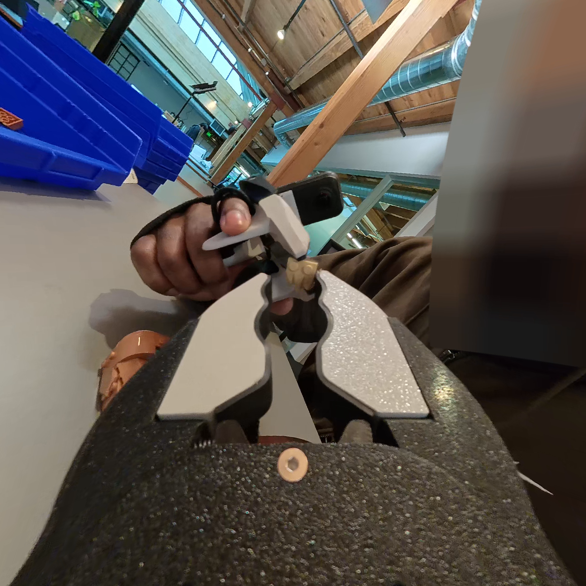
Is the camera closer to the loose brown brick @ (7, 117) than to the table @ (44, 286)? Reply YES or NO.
NO
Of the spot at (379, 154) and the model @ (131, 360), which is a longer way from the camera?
Farther: the spot at (379, 154)
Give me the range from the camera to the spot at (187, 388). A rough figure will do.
Approximately 3 inches.
